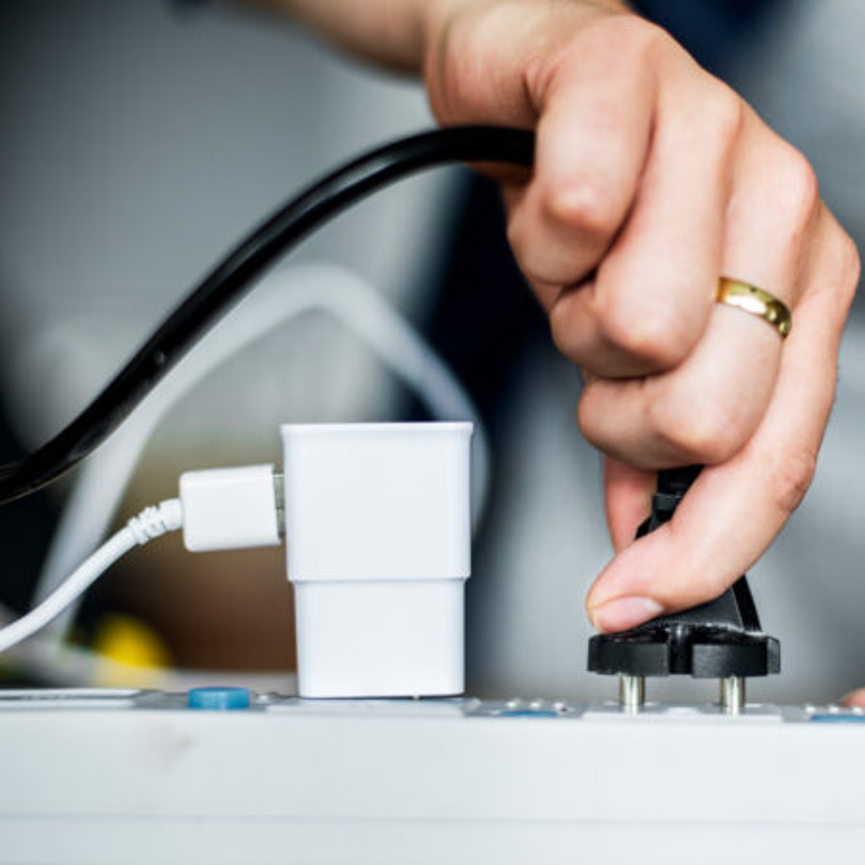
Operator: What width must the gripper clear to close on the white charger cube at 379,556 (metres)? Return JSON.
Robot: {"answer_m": 0.035}
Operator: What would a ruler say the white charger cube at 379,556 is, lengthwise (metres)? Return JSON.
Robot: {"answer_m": 0.051}
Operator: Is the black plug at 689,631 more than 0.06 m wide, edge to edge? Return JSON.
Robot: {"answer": false}
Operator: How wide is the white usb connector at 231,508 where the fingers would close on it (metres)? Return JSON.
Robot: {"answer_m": 0.016}
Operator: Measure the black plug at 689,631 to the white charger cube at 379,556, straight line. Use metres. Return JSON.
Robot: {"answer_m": 0.063}
